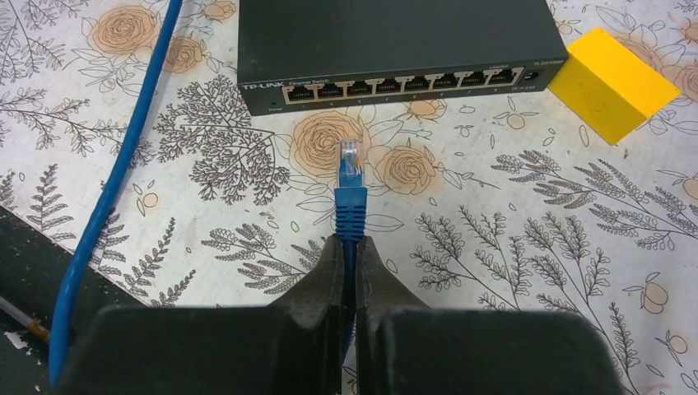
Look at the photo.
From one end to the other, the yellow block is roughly 4.9 cm.
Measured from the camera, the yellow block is 16.4 cm away.
